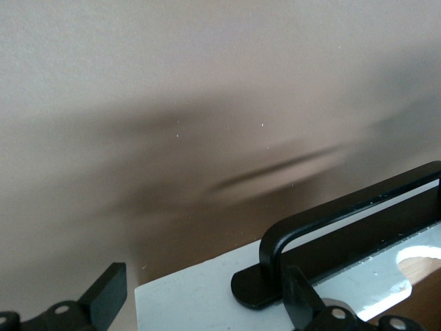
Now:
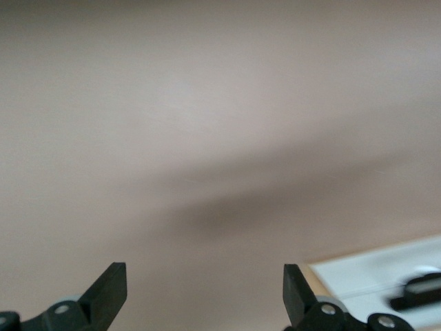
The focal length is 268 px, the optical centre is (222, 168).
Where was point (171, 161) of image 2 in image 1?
out of view
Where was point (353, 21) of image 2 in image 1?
out of view
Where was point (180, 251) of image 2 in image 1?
out of view
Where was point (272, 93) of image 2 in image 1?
out of view
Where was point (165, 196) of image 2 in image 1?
out of view
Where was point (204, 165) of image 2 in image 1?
out of view
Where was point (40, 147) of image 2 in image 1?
out of view
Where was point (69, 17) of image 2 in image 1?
out of view
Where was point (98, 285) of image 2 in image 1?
on the gripper
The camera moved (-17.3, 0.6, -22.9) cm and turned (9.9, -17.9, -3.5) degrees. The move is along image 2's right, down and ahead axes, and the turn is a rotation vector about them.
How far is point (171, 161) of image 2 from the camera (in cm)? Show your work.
Same point in image 1: out of view, so can't triangulate
Estimated depth ≈ 47.1 cm
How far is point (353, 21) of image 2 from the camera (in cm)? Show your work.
Same point in image 1: out of view, so can't triangulate
Estimated depth ≈ 45.5 cm
